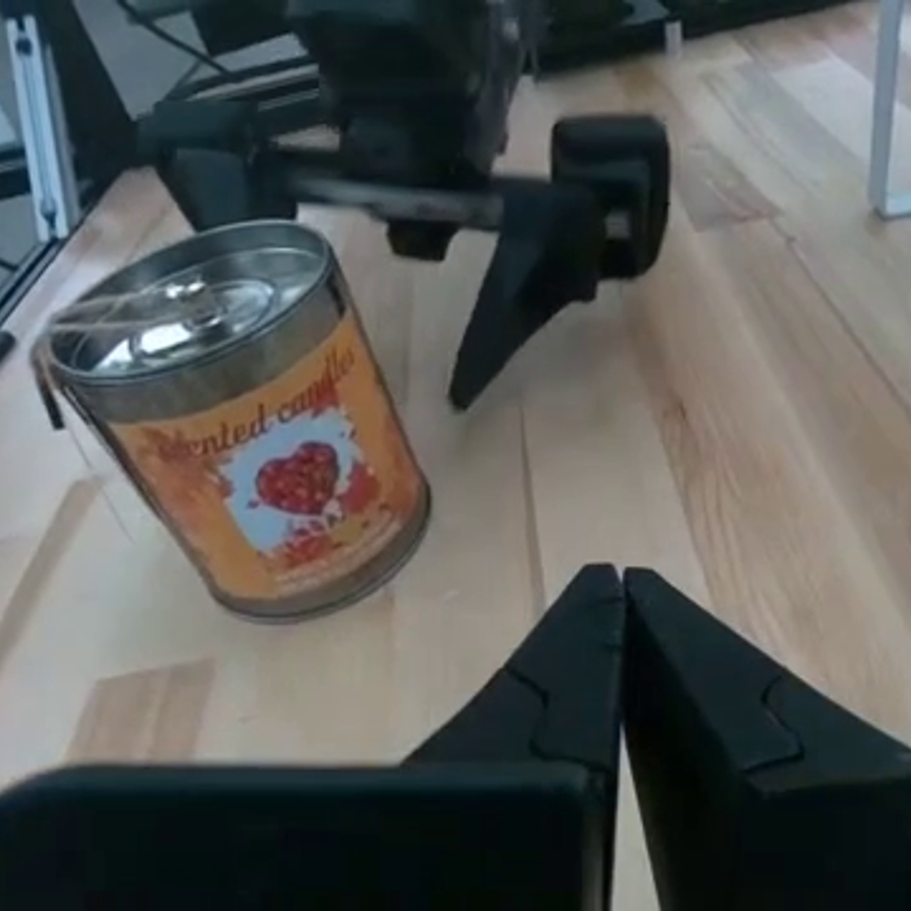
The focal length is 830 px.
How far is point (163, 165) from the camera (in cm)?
29.0
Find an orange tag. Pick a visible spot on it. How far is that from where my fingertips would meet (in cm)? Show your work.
Where the fingertips would meet: at (623, 603), depth ≈ 10.9 cm
Orange tag: at (279, 471), depth ≈ 20.4 cm
Forward = object depth - fingertip depth = 20.4 - 10.9 = 9.5 cm
Right of the fingertips ≈ -7.5 cm
Down from the fingertips ≈ -1.6 cm
Straight-line distance = √(forward² + right² + down²) = √(9.5² + (-7.5)² + (-1.6)²) = 12.2 cm
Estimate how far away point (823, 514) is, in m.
0.231
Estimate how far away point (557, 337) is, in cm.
32.5
